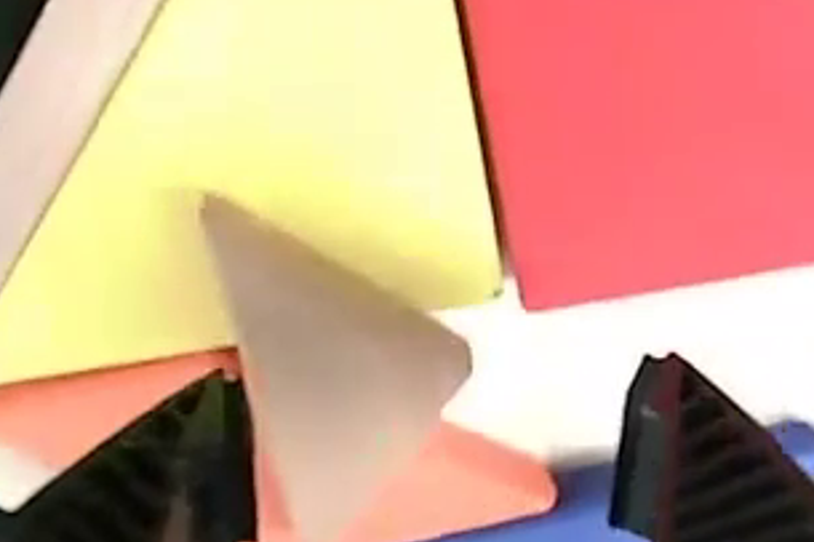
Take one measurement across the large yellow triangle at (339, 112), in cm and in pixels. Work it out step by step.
Actual size ≈ 4.3 cm
Endpoints: (158, 11), (491, 198)
Size in pixels = sqrt((491 - 158)^2 + (198 - 11)^2) = 382 px
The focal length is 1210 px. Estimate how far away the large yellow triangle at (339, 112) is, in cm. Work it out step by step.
Distance = focal length * actual size / size in pixels = 1210 * 4.3 / 382 = 13.6 cm
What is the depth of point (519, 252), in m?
0.143
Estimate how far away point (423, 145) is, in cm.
13.8
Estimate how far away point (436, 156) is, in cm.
13.9
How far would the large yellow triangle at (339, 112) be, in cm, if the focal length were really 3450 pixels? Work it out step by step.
Distance = focal length * actual size / size in pixels = 3450 * 4.3 / 382 = 38.8 cm
